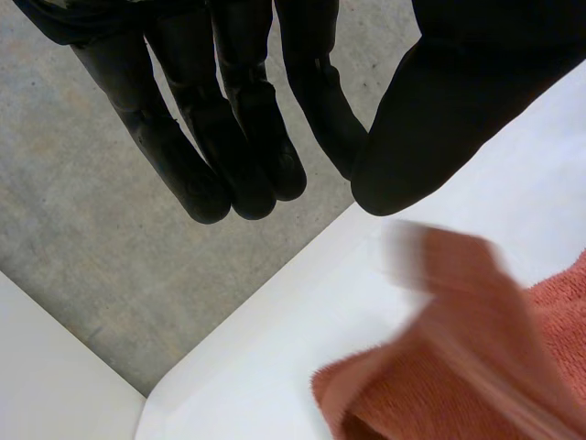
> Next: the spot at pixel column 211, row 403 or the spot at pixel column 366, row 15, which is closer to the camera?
The spot at pixel column 211, row 403.
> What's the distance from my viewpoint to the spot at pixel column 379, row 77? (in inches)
26.4in.
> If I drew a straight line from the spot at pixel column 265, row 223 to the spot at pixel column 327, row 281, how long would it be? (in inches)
8.4in.
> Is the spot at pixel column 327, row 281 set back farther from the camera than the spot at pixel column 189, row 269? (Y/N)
N.
